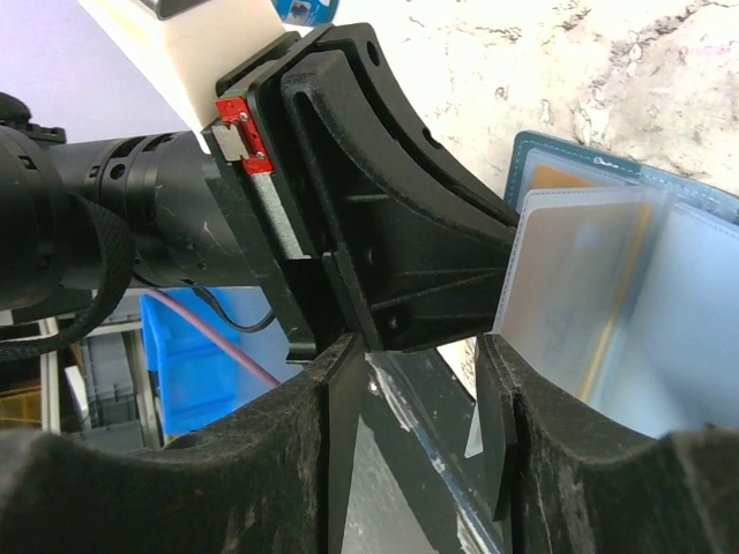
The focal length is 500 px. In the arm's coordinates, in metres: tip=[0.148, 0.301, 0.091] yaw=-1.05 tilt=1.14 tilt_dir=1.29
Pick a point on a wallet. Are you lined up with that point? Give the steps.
Wallet: pixel (689, 312)
Going straight down, the gripper lands at: (598, 308)
Error right in the image ≈ 0.044 m
Error up in the image ≈ 0.008 m
Image right, in the arm's axes = (cos(yaw), sin(yaw)) = (cos(-1.05), sin(-1.05)) = (0.498, -0.867)
Image up, in the arm's axes = (-sin(yaw), cos(yaw)) = (0.867, 0.498)
Move = error right × image right + error up × image up = 0.044 × (0.498, -0.867) + 0.008 × (0.867, 0.498) = (0.029, -0.034) m
Target = tip + move = (0.148, 0.301) + (0.029, -0.034) = (0.177, 0.267) m
Length of the move = √(0.029² + (-0.034)²) = 0.045 m
Lined up (within 0.02 m)? 0.045 ≥ 0.02, so no
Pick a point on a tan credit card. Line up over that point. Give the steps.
Tan credit card: pixel (550, 176)
Going straight down, the gripper lands at: (598, 308)
Error right in the image ≈ -0.020 m
Error up in the image ≈ 0.050 m
Image right, in the arm's axes = (cos(yaw), sin(yaw)) = (cos(-1.05), sin(-1.05)) = (0.498, -0.867)
Image up, in the arm's axes = (-sin(yaw), cos(yaw)) = (0.867, 0.498)
Move = error right × image right + error up × image up = -0.020 × (0.498, -0.867) + 0.050 × (0.867, 0.498) = (0.033, 0.042) m
Target = tip + move = (0.148, 0.301) + (0.033, 0.042) = (0.181, 0.343) m
Length of the move = √(0.033² + 0.042²) = 0.053 m
Lined up before the move (within 0.02 m)? 0.053 ≥ 0.02, so no
